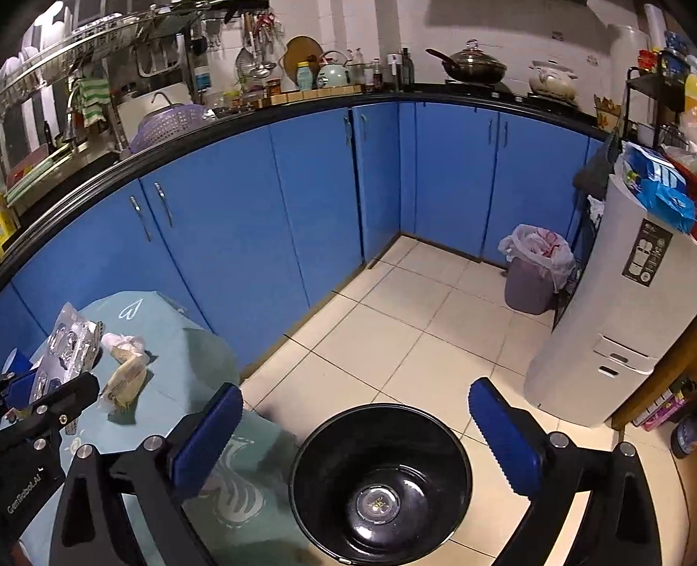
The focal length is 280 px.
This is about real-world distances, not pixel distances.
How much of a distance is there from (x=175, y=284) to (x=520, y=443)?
73.1 centimetres

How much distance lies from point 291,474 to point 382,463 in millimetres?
249

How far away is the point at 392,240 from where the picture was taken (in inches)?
59.07

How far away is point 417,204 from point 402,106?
50.2cm

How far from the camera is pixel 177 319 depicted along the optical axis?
1.046ft

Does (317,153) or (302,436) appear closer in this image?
(302,436)

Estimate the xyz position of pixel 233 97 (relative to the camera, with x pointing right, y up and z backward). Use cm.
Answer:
(-48.2, 78.7, -92.9)

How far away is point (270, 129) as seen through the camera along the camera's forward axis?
679 mm

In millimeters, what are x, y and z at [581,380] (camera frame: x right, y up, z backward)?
(647, -256, -552)

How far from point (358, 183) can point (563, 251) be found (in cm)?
86.6

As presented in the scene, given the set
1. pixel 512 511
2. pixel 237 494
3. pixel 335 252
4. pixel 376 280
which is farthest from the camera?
pixel 376 280

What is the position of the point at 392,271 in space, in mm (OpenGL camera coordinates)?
(208, 56, -1323)

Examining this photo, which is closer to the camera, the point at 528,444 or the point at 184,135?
the point at 528,444

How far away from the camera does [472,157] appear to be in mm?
1035

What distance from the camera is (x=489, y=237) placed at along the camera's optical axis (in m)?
1.200

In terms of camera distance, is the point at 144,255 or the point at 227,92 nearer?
the point at 144,255

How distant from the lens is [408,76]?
1.315m

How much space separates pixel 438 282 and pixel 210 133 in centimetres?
106.3

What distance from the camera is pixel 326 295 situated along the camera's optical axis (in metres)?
1.172

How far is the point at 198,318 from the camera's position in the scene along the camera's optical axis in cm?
69.6

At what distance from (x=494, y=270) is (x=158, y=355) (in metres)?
1.378

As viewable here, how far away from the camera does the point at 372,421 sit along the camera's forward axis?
37.2cm

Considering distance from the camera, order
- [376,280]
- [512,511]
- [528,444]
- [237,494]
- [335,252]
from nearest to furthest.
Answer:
[528,444], [237,494], [512,511], [335,252], [376,280]
